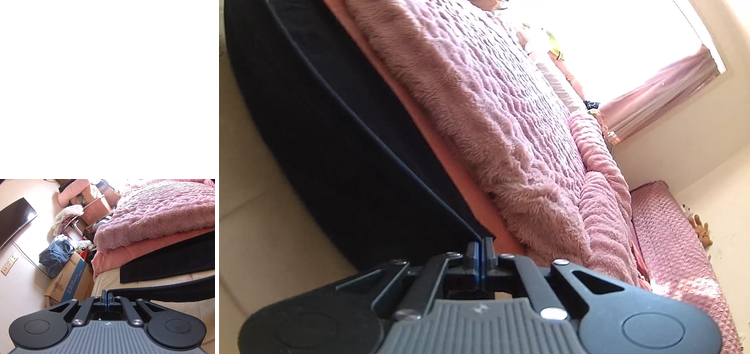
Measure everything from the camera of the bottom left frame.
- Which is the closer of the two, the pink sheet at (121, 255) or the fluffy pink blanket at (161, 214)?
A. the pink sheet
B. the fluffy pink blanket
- B
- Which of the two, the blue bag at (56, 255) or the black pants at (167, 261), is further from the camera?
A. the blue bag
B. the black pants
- A
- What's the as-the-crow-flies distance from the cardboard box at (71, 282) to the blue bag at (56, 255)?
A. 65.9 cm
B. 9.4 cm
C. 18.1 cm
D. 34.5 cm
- D
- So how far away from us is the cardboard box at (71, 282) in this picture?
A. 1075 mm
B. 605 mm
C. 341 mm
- A
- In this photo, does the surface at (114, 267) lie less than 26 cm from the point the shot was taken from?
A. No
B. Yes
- A
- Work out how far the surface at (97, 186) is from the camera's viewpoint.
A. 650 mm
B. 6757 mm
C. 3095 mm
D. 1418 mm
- D
